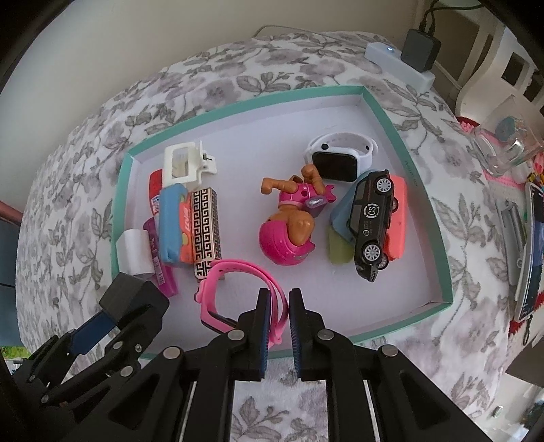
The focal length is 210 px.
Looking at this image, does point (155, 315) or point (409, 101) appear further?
point (409, 101)

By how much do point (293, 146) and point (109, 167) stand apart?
26.3 cm

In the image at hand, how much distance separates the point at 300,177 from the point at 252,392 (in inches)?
7.67

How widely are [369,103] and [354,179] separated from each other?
0.338 feet

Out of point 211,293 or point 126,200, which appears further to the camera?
point 126,200

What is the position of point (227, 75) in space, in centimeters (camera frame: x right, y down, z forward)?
(-7.2, -24.6, 23.7)

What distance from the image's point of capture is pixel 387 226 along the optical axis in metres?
0.120

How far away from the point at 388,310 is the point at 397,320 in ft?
0.042

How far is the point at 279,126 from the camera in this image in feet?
0.644

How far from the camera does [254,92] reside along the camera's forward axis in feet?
0.720

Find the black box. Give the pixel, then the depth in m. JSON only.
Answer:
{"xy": [133, 296], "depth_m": 0.110}

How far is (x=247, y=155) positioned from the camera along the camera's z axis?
7.59 inches

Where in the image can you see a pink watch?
(235, 275)

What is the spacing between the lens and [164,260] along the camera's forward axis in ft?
0.463

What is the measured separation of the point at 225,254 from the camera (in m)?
0.173

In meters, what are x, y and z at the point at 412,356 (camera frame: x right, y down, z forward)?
(0.120, 0.102, 0.133)

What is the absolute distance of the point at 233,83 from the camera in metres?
0.228

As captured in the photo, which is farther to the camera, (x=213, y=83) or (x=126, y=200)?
(x=213, y=83)

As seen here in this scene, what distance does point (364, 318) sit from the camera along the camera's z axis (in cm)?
14.7
